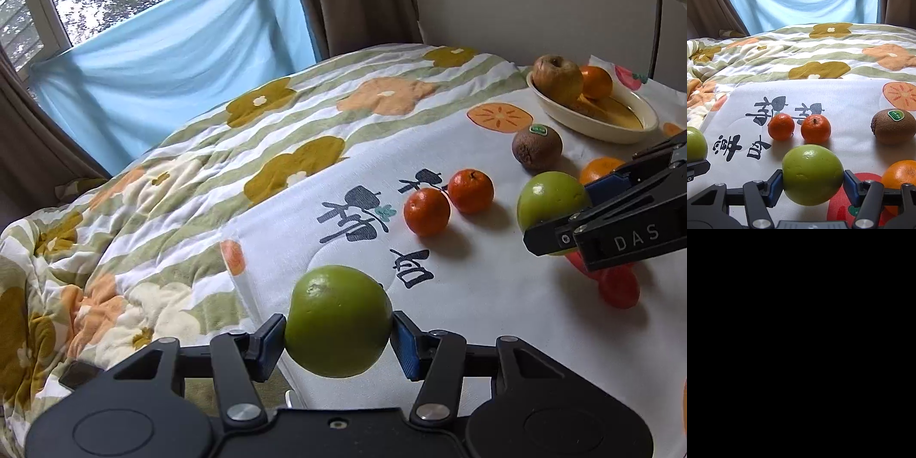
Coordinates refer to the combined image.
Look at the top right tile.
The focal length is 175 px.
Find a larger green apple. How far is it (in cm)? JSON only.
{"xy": [813, 174], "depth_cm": 11.8}
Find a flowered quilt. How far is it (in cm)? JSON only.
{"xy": [787, 51], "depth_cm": 87.5}
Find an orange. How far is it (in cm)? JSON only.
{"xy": [908, 178], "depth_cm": 13.7}
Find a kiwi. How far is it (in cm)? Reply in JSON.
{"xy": [894, 126], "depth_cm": 19.0}
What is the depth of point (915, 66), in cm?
65.2
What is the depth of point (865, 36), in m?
0.88
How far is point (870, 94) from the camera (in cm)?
28.1
